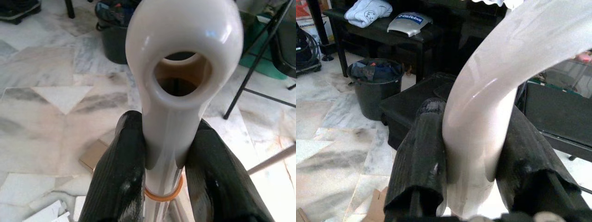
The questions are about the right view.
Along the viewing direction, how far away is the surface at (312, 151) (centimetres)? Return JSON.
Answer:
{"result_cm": 84.5}
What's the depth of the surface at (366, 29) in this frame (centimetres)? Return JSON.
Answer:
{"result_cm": 97.2}
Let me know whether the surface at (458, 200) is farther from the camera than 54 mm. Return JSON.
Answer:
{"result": true}
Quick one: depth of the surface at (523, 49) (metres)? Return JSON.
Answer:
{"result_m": 0.066}
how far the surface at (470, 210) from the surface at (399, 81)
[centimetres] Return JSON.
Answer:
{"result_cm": 90.7}
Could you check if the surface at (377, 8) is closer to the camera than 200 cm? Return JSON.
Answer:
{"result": true}
